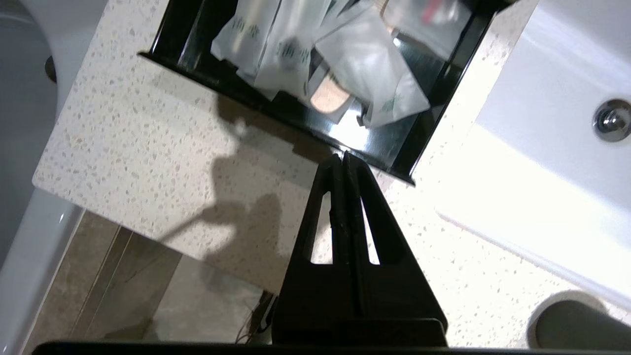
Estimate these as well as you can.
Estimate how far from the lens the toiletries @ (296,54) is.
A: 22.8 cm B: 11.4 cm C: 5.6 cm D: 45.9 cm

A

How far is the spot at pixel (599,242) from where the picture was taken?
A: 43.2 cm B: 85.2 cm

A

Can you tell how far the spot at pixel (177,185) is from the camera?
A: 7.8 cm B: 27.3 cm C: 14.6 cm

B

